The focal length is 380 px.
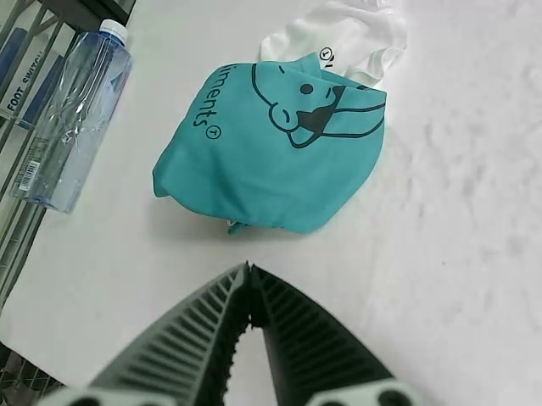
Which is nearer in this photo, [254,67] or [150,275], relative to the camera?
[254,67]

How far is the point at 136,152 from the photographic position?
0.43m

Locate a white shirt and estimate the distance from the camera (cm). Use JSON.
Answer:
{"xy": [348, 35], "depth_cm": 34.5}

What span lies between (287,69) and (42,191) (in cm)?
29.1

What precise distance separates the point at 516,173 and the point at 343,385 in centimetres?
23.9

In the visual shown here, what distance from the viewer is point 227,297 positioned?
109mm

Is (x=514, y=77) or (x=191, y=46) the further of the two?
(x=191, y=46)

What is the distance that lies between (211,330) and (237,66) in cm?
27.6

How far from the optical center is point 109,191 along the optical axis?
42.9 cm

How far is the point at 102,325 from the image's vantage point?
1.214ft

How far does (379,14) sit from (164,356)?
13.33 inches

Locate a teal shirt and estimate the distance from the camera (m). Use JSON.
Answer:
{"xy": [271, 143], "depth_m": 0.296}

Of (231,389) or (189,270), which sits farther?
(189,270)

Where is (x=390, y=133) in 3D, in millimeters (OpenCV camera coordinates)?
(95, -55, 306)

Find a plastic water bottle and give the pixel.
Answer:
(68, 118)

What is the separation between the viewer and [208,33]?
44.3cm

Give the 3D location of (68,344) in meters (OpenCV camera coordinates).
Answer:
(-0.200, 0.140, 0.380)

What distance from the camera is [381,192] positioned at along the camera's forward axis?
29.3 centimetres

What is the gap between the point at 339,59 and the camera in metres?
0.34

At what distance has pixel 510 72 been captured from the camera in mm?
281
